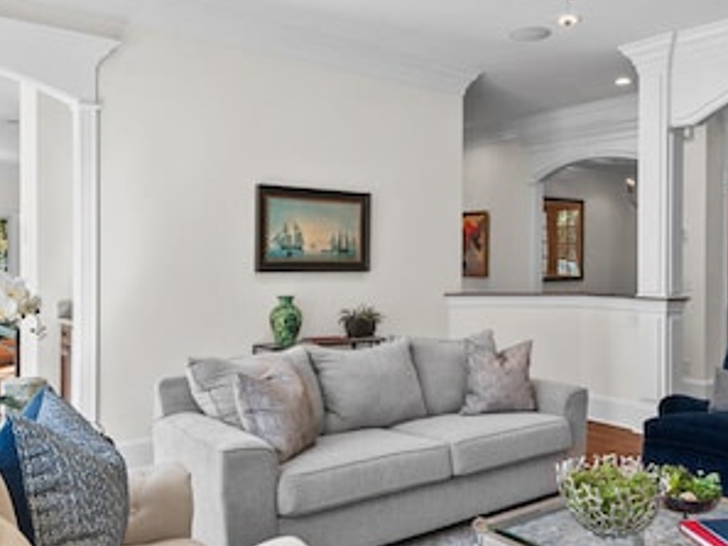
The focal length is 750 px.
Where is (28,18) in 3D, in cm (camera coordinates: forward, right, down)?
(421, -176, -136)

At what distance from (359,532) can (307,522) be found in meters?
0.25

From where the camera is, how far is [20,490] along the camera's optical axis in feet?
5.87

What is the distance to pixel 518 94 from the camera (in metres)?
6.71

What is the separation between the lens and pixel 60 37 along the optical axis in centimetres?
425

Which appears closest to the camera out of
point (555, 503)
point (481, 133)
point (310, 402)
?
point (555, 503)

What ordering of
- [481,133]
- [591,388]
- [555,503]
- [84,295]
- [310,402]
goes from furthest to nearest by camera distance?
[481,133], [591,388], [84,295], [310,402], [555,503]

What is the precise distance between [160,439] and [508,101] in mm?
4859

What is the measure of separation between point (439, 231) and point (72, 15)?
2869 mm

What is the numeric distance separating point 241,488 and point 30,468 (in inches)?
46.6

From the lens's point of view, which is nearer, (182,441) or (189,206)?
(182,441)

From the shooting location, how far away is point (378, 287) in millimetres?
5556

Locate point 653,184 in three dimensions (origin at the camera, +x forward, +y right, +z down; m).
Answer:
(5.10, 2.03, -0.62)

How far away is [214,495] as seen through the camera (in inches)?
114

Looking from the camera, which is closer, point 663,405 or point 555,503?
point 555,503

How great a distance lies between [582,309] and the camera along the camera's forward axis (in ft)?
19.3

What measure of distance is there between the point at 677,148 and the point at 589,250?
161 inches

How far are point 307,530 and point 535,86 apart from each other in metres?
4.65

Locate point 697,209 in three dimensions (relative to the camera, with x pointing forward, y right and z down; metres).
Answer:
(5.89, 2.72, -0.52)

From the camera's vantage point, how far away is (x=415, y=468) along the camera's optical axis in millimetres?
3228

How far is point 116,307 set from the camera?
177 inches

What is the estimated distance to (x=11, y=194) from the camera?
11.5m
